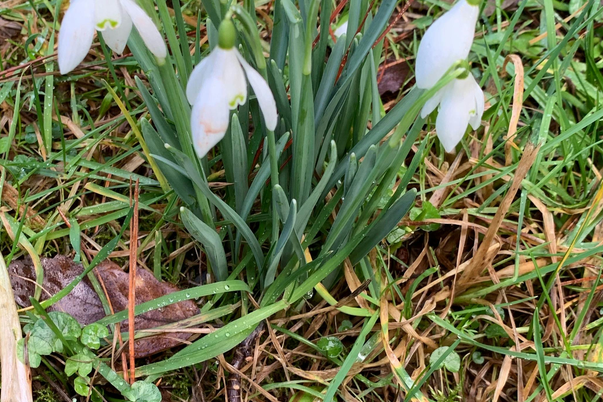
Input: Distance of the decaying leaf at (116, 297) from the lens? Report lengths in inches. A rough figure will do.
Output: 12 inches.
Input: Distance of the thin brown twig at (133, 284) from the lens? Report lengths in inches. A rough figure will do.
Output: 12 inches.
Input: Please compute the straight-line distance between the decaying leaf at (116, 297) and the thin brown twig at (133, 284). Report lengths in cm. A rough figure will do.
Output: 1 centimeter.
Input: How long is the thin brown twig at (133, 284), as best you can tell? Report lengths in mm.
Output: 56 millimeters.
